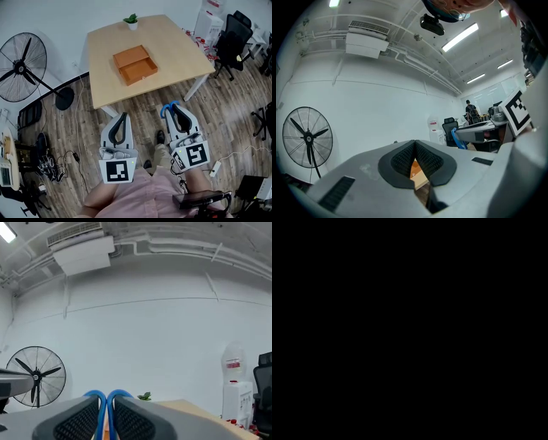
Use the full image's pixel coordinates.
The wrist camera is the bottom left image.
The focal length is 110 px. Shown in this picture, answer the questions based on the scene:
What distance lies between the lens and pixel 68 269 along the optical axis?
4.765ft

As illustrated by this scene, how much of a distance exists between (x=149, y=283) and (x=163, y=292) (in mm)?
265

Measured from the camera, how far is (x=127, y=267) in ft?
6.107

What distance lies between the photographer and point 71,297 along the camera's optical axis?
1.624m

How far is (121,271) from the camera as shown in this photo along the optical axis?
1822 millimetres

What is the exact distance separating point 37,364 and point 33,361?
6.0 cm

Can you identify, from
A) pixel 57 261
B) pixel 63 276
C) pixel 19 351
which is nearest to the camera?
pixel 19 351

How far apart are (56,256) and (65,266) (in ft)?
0.706

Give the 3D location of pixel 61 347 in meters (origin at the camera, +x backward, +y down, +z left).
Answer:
(-1.277, 0.219, 1.062)

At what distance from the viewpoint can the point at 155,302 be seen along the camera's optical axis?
155.9cm

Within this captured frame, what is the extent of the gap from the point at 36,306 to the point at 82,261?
4.348 ft

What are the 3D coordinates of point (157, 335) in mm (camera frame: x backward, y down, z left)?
(-1369, 51, -271)

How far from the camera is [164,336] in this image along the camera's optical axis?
1.364 m

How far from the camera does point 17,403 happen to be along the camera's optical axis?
0.841m

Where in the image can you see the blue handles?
(101,424)

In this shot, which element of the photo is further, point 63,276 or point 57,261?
point 63,276

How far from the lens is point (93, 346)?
130.2 centimetres

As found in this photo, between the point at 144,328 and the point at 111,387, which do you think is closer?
the point at 111,387
